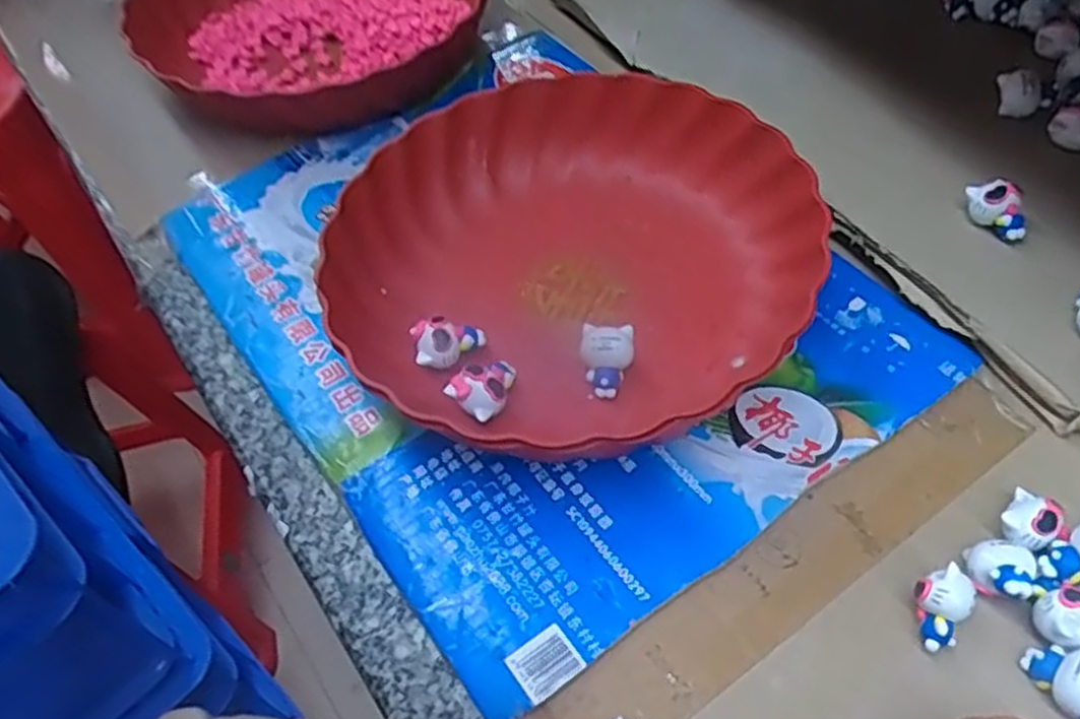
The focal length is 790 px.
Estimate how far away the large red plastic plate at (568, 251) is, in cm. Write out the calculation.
Edges: (318, 260), (831, 260)
Physical span: about 26.8 cm
Span in pixels = 831 - 318 = 513 px
Depth = focal length * physical span / span in pixels = 790 * 26.8 / 513 = 41.3 cm
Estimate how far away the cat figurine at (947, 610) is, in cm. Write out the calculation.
Edges: (946, 565), (946, 648)
Physical span: about 3.3 cm
Span in pixels = 648 - 565 = 83 px
Depth = focal length * physical span / span in pixels = 790 * 3.3 / 83 = 31.4 cm
